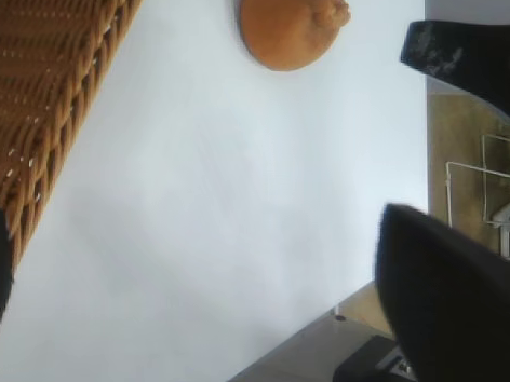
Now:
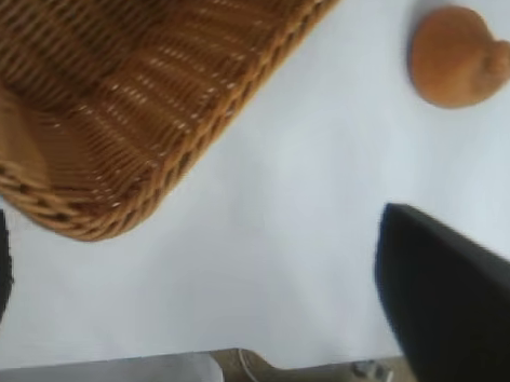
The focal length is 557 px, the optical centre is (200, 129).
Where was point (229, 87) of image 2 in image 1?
[30, 164]
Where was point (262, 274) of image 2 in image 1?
[165, 308]
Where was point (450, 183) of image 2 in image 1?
[322, 139]
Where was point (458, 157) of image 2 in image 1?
[322, 110]
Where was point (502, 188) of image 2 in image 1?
[371, 123]
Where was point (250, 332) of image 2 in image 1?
[172, 370]
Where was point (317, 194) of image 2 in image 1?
[195, 204]
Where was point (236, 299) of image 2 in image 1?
[145, 346]
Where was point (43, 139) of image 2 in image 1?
out of view
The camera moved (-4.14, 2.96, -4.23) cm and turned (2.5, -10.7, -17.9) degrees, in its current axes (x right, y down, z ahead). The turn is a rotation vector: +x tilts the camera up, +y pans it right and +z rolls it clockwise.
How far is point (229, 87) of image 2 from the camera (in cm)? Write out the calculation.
In image 1: (30, 164)
Lens distortion: small
With the camera's turn undone = (30, 164) rotated by (-2.5, 10.7, 17.9) degrees = (131, 150)
Shift in x = 131 - 229 = -98 px
Pixels from centre = 131 - 200 = -69 px
Depth = (focal length · move right - pixels from centre · move ahead) / shift = (557 · (-4.14) - (-69) · (-4.23)) / (-98) = (-2305.98 - 291.87) / (-98) = -2597.85 / (-98) = 26.5 cm
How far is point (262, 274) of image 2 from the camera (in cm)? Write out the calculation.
In image 1: (165, 308)
Lens distortion: small
With the camera's turn undone = (165, 308) rotated by (-2.5, 10.7, 17.9) degrees = (210, 331)
Shift in y = 331 - 274 = 57 px
Pixels from centre = 331 - 129 = 202 px
Depth = (focal length · move down - pixels from centre · move ahead) / shift = (557 · 2.96 - 202 · (-4.23)) / 57 = (1648.72 - (-854.46)) / 57 = 2503.18 / 57 = 43.9 cm
